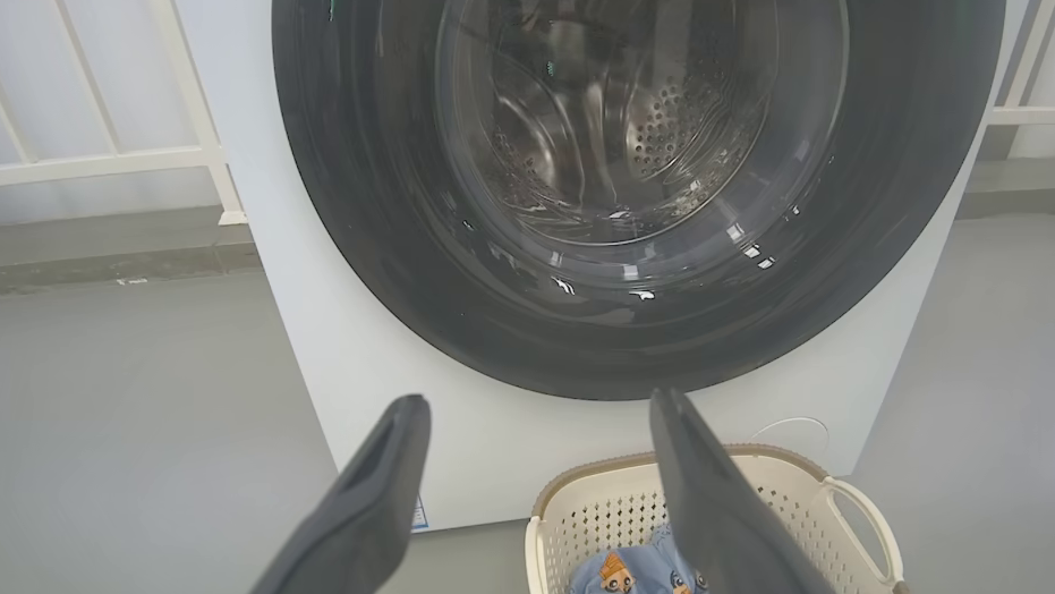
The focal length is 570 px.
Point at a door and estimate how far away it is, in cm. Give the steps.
Location: (375, 230)
Edges: (294, 157), (964, 157)
Span in pixels = 964 - 294 = 670 px
True span: about 46.3 cm
Distance = focal length * true span / span in pixels = 570 * 46.3 / 670 = 39.4 cm
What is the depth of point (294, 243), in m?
0.411
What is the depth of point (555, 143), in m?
0.458
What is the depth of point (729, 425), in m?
0.586
